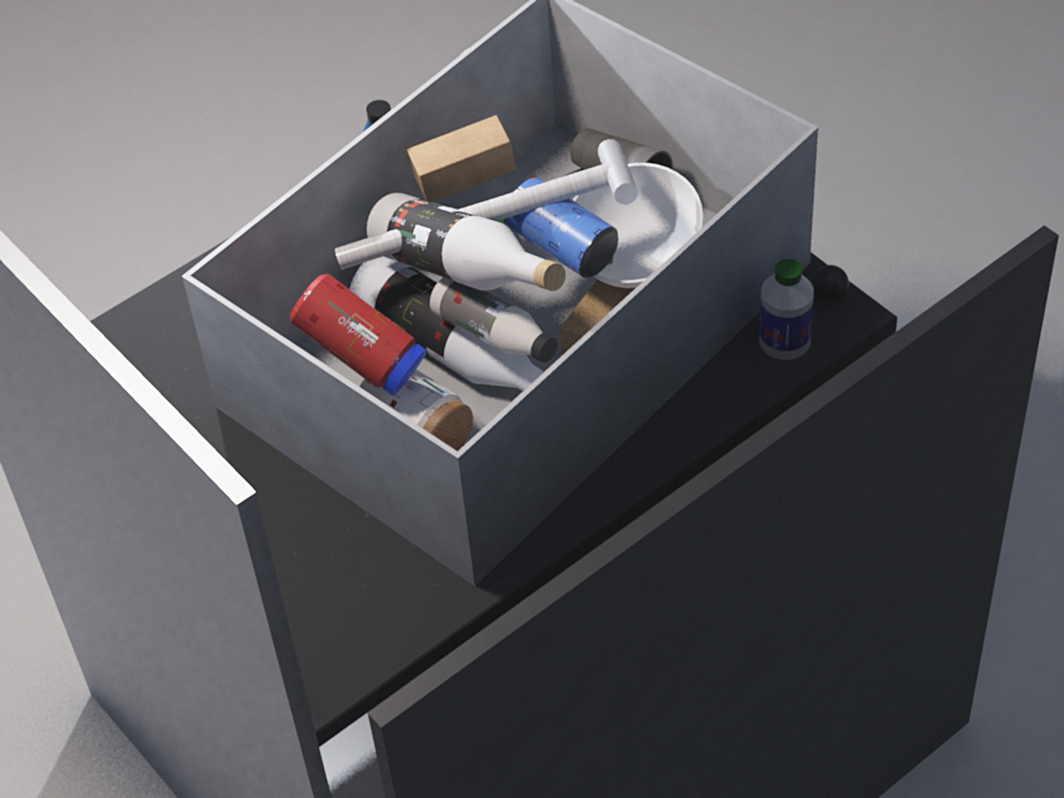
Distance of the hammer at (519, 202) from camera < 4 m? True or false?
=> True
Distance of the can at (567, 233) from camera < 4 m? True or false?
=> True
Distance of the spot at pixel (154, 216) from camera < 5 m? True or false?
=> True
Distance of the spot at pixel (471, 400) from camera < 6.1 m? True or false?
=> True
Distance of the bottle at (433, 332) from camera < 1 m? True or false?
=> False
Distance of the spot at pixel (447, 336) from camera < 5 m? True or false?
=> True
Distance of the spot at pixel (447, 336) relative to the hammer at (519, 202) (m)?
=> Roughly 0.17 m.
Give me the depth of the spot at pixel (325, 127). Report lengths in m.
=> Close to 3.79 m.
